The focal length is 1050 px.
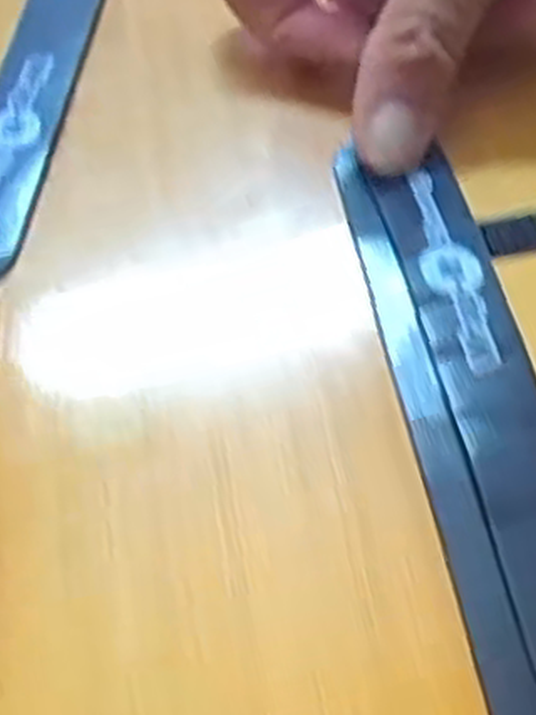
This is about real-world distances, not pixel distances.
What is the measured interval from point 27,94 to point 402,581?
0.469 ft

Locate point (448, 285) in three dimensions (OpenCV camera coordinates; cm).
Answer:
(3.7, -1.5, 21.3)

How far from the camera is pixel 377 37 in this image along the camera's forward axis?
0.23m

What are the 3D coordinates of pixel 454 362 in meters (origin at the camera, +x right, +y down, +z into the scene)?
(0.036, 0.001, 0.205)

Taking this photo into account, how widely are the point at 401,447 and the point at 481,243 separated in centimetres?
4.9

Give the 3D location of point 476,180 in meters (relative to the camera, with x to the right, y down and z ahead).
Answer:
(0.047, -0.040, 0.234)

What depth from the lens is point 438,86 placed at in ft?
0.75

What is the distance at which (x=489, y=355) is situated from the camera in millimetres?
204

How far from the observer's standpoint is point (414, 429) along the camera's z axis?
206 millimetres

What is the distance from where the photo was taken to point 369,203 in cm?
22.4

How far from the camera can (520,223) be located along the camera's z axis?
8.90 inches

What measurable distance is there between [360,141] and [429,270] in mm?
35

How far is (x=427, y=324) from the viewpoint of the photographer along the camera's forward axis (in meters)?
0.21

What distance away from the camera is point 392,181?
22.9cm

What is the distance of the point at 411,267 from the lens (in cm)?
21.5
